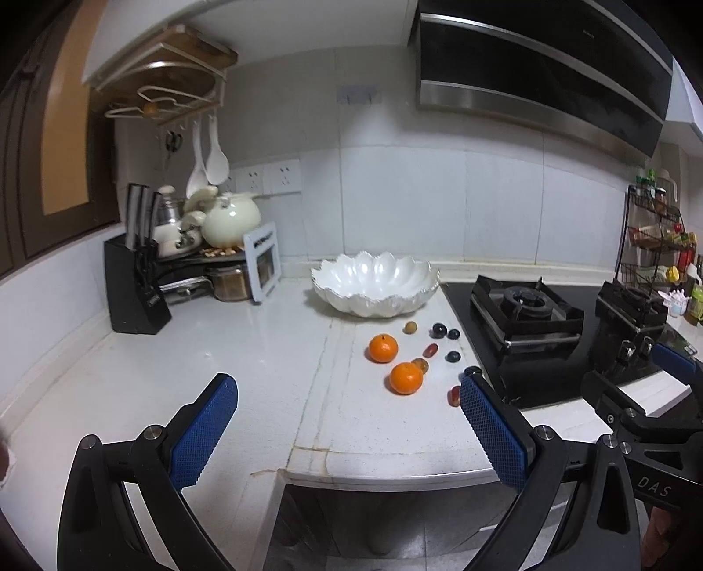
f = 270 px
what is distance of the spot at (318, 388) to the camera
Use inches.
14.5in.
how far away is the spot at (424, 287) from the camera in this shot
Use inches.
23.9in.
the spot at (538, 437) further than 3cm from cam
Yes.
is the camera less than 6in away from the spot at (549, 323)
No.
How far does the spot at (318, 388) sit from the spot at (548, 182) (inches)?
32.0in.
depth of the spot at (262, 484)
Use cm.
22.3cm.
